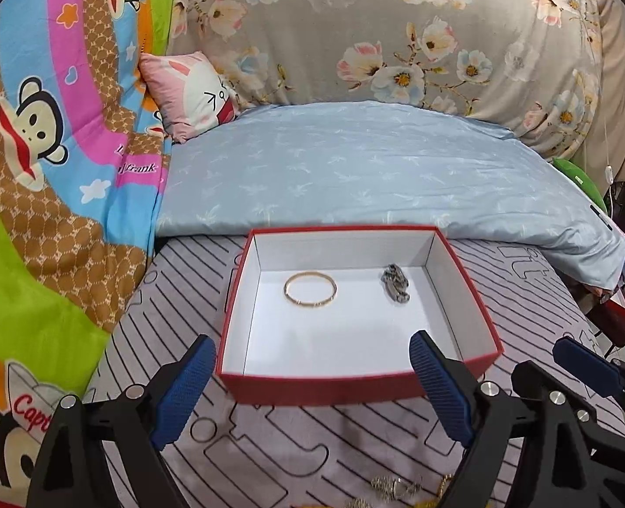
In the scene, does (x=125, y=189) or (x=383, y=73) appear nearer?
(x=125, y=189)

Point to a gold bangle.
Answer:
(310, 289)

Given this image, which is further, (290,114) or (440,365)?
(290,114)

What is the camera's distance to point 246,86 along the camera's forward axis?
3.015ft

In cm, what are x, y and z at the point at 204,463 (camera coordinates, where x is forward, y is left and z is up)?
(16.2, 9.1, -17.6)

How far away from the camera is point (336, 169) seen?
509 millimetres

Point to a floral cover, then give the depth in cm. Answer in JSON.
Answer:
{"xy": [398, 41], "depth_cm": 73.9}

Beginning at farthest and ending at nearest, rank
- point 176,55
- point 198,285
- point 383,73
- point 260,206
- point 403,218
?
point 383,73 → point 176,55 → point 260,206 → point 403,218 → point 198,285

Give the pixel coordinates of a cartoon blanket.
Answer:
(48, 172)

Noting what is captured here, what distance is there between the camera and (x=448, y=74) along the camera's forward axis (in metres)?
0.806

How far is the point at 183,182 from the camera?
486 mm

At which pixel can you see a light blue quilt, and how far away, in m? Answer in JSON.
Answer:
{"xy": [354, 172], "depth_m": 0.497}

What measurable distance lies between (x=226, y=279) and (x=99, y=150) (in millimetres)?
411

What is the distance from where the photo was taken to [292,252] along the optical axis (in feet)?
1.076

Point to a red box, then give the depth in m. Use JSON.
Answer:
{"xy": [323, 389], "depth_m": 0.179}

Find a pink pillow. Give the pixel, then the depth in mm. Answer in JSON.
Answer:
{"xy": [192, 93], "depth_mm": 692}

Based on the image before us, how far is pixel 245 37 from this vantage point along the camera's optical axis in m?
0.754

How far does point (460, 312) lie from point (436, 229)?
109mm

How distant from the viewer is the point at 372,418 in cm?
19.9

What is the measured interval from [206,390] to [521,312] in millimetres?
384

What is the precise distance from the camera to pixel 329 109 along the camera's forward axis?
0.917 m

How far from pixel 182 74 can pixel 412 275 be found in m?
0.869

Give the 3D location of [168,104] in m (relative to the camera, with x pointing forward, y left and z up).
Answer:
(0.659, 0.449, 0.469)
